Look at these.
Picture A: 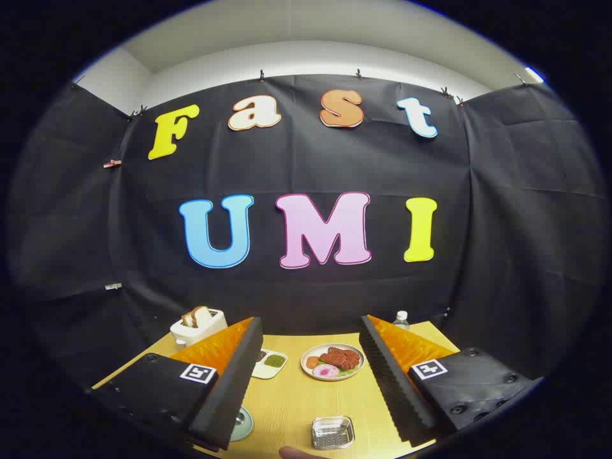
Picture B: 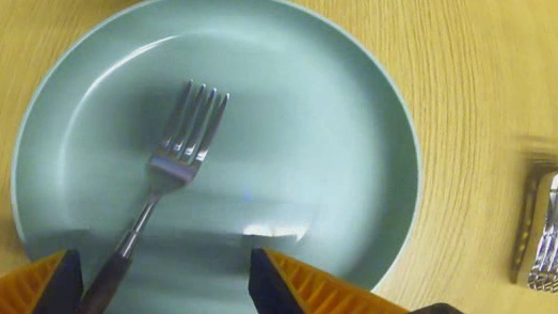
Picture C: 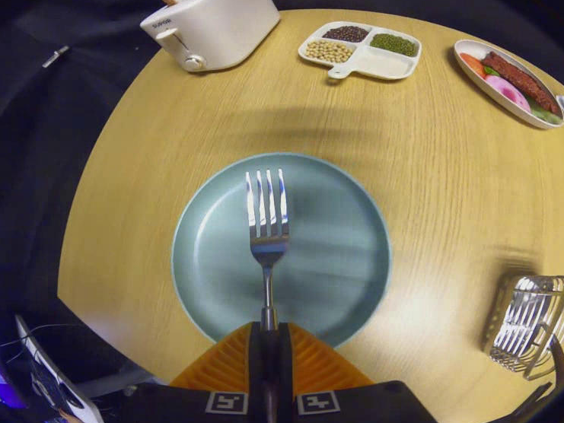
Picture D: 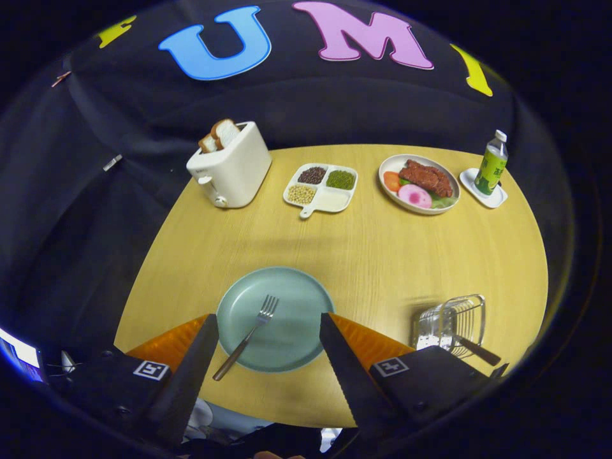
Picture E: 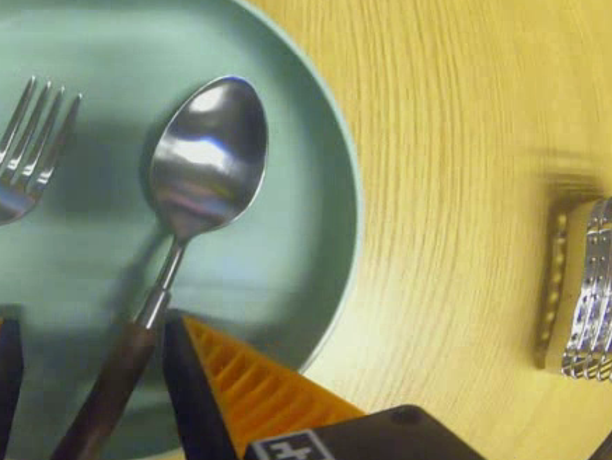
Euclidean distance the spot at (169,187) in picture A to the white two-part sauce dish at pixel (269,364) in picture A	0.885 m.
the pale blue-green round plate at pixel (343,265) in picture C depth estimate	0.212 m.
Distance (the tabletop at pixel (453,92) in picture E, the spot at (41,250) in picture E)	0.195 m.
